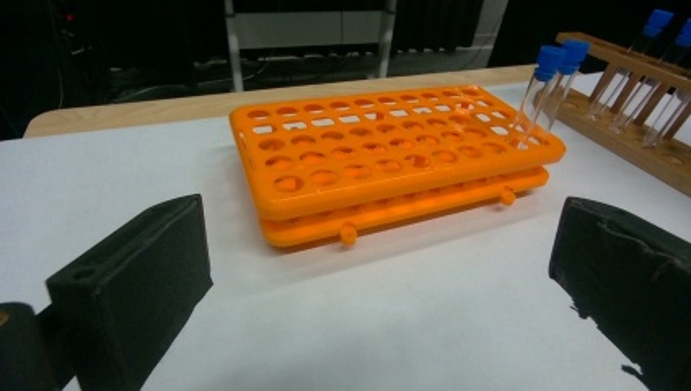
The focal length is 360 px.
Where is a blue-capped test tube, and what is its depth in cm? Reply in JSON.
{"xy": [528, 118], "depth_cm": 26.2}
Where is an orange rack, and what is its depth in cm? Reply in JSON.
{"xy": [360, 162], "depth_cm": 23.7}
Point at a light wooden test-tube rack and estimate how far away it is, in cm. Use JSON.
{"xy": [664, 160], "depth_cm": 34.1}
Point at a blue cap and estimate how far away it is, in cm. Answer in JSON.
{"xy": [550, 57], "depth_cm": 23.1}
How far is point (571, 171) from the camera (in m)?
0.337
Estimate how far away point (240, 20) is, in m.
1.527
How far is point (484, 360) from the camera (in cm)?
18.9
